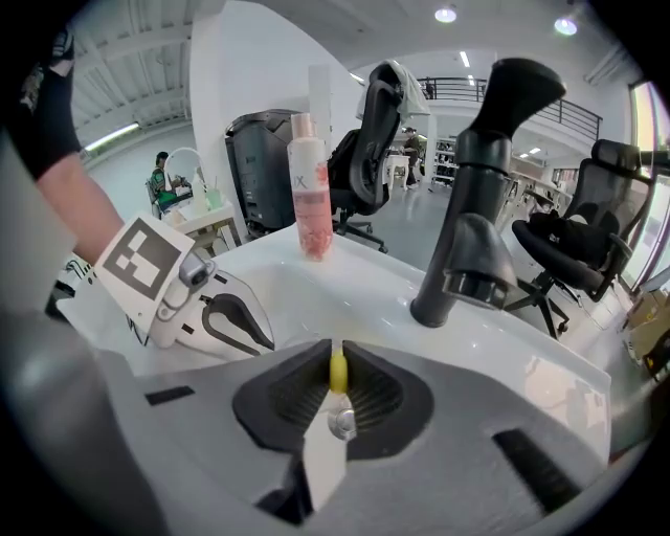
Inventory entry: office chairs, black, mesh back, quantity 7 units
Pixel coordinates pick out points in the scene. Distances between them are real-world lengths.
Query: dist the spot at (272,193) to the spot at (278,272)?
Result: Around 107.0 centimeters.
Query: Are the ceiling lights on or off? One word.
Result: On
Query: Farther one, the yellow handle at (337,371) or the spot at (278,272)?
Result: The spot at (278,272).
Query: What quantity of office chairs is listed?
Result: The entry lists 7 units of office chairs.
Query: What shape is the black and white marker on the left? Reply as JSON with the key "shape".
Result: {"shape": "square"}
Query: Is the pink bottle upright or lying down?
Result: The pink bottle is standing upright.
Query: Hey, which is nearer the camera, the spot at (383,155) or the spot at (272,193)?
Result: The spot at (383,155).
